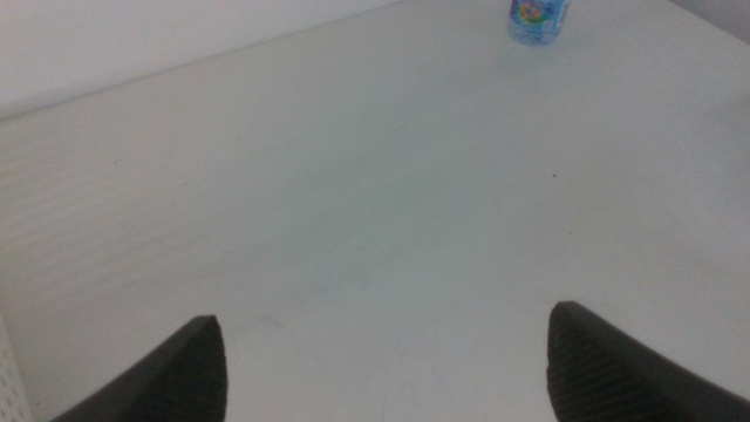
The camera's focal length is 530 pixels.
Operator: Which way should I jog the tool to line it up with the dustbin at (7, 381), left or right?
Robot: Left.
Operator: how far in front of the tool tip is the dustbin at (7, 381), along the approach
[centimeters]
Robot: Around 19.8 cm.
